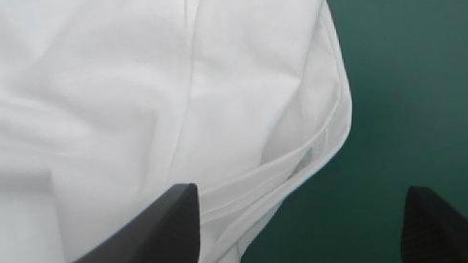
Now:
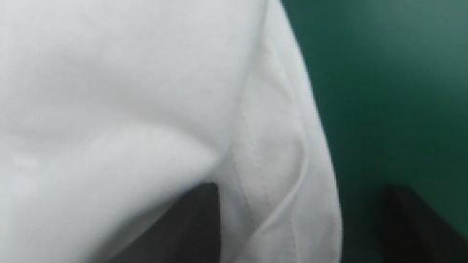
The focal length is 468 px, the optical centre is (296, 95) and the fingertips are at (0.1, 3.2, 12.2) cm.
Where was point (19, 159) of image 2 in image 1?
[197, 76]
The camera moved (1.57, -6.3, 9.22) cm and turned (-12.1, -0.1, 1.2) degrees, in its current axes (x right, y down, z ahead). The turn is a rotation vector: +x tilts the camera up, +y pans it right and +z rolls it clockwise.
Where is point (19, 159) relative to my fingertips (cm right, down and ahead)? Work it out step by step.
Match in image 1: (197, 76)
Lens distortion: small
With the camera's turn undone = (197, 76) rotated by (12.1, 0.1, -1.2) degrees = (193, -23)
Disparity in y = -23 - 159 = -182 px
Pixels from centre = -23 - 95 = -118 px
Depth = (focal length · move down - pixels from centre · move ahead) / disparity = (468 · (-6.3) - (-118) · 9.22) / (-182) = (-2948.4 - (-1087.96)) / (-182) = -1860.44 / (-182) = 10.2 cm
Right of the camera = (x - centre x) · depth / focal length = (19 - 296) · 10.2 / 468 = -6.0 cm
Down from the camera = (y - centre y) · depth / focal length = (159 - 95) · 10.2 / 468 = 1.4 cm
From the fingertips = (right, down, depth) - fingertips = (-6.0, 1.4, 10.2) - (0.1, 3.2, 12.2) = (-6.1, -1.8, -2.0) cm
Is that point where the fingertips would close? no
